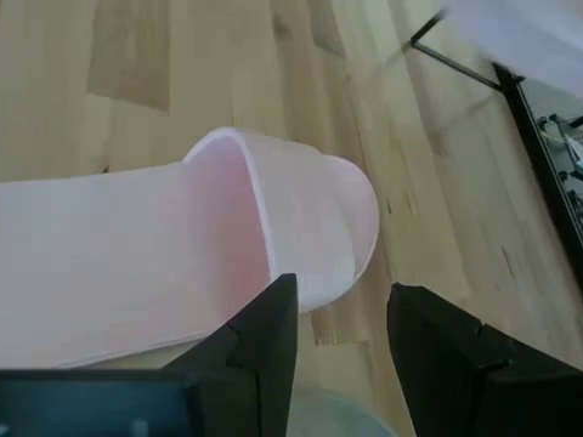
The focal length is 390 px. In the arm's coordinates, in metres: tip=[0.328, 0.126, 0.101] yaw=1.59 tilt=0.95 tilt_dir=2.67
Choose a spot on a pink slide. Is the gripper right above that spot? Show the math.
Pink slide: at (80, 271)
Spot straight below the gripper: (197, 341)
Gap right in the picture ≈ -0.061 m
Gap up in the picture ≈ 0.020 m
Picture right, in the arm's axes = (cos(yaw), sin(yaw)) = (cos(1.59), sin(1.59)) = (-0.019, 1.000)
Picture up, in the arm's axes = (-sin(yaw), cos(yaw)) = (-1.000, -0.019)
Move = gap right × picture right + gap up × picture up = -0.061 × (-0.019, 1.000) + 0.020 × (-1.000, -0.019) = (-0.019, -0.061) m
Target = tip + move = (0.328, 0.126) + (-0.019, -0.061) = (0.309, 0.065) m
Length of the move = √((-0.019)² + (-0.061)²) = 0.064 m
Lined up (within 0.02 m)? 0.064 ≥ 0.02, so no
